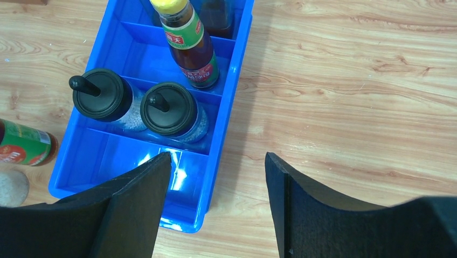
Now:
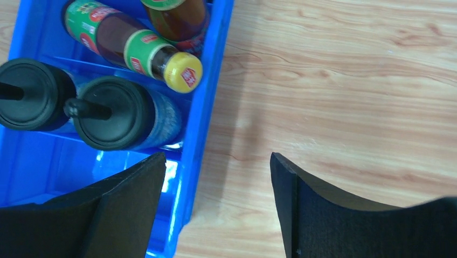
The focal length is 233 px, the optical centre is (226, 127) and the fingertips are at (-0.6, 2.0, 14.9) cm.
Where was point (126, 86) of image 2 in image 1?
[181, 89]
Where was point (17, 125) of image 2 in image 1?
[90, 114]
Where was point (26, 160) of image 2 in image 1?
[82, 151]
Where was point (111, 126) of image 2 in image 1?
[167, 117]
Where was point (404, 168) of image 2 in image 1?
[388, 166]
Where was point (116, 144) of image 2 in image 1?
[168, 131]
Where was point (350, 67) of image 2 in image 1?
[340, 87]
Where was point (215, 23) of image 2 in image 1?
[235, 53]
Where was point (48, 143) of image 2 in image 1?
[98, 139]
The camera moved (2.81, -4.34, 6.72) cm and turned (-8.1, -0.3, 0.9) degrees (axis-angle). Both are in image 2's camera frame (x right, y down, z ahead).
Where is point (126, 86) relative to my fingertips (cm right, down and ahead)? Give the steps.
Same point in image 1: (181, 89)
Lens distortion: small
Corrected for the turn = (181, 89) rotated by (8.1, 0.3, -0.9) degrees = (180, 55)
Parallax in x = 180 - 126 = 54 px
Pixels from centre = 180 - 226 = -46 px
Depth = (focal length * move right - pixels from centre * move ahead) / parallax = (233 * 2.81 - (-46) * 6.72) / 54 = (654.73 - (-309.12)) / 54 = 963.85 / 54 = 17.8 cm
Right of the camera = (x - centre x) * depth / focal length = (126 - 226) * 17.8 / 233 = -7.6 cm
Down from the camera = (y - centre y) * depth / focal length = (86 - 127) * 17.8 / 233 = -3.1 cm
From the fingertips = (right, down, depth) - fingertips = (-7.6, -3.1, 17.8) - (-0.6, 2.0, 14.9) = (-7.0, -5.1, 2.9) cm
If I closed now, would that point be between the fingertips? no
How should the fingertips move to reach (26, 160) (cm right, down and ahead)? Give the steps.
Same point in image 1: (82, 151)
Lens distortion: small
Corrected for the turn = (82, 151) rotated by (8.1, 0.3, -0.9) degrees = (85, 120)
Parallax in x = 85 - 26 = 59 px
Pixels from centre = 85 - 226 = -141 px
Depth = (focal length * move right - pixels from centre * move ahead) / parallax = (233 * 2.81 - (-141) * 6.72) / 59 = (654.73 - (-947.52)) / 59 = 1602.25 / 59 = 27.2 cm
Right of the camera ~ -23.7 cm
Down from the camera ~ 3.9 cm
From the fingertips = (right, down, depth) - fingertips = (-23.7, 3.9, 27.2) - (-0.6, 2.0, 14.9) = (-23.1, 1.9, 12.3) cm
If I closed now, would that point be between the fingertips? no
